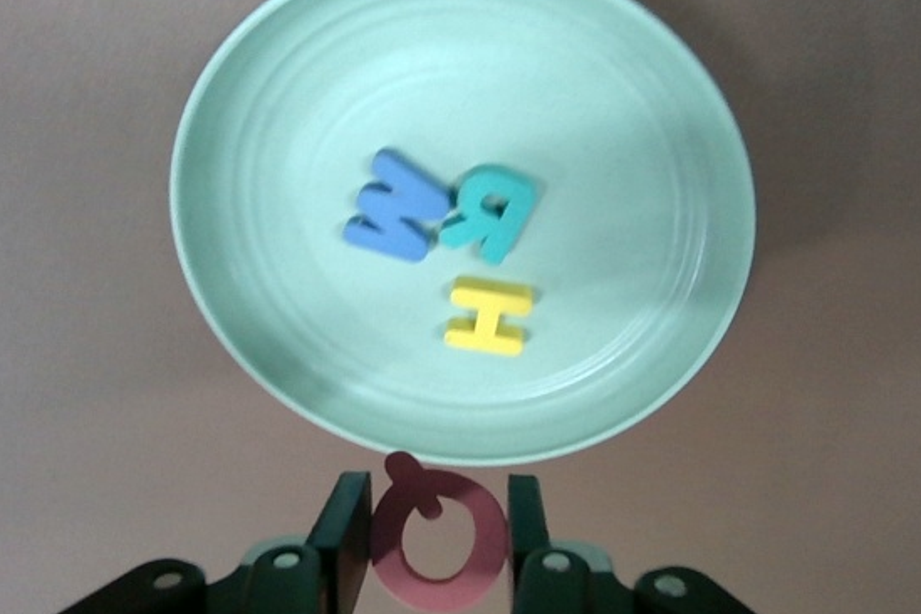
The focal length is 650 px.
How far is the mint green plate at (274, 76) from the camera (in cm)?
21.6
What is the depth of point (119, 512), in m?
0.36
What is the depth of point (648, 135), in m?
0.22
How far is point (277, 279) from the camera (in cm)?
25.8
